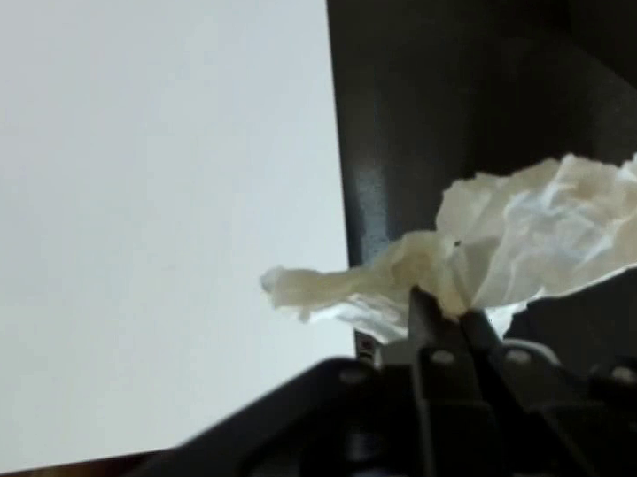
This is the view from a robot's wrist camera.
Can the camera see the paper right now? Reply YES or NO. YES
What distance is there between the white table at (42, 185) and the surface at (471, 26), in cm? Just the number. 75.5
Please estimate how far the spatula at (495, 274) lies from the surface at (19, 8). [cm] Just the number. not in frame
